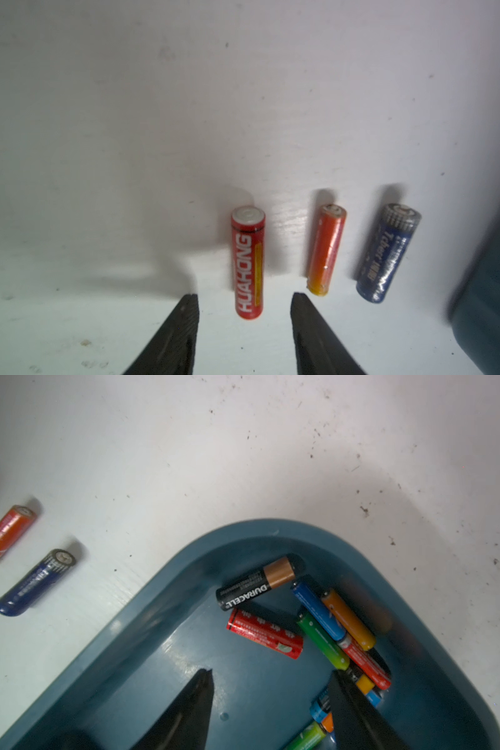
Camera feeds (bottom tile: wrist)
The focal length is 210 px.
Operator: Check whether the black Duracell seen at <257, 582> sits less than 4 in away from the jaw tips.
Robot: Yes.
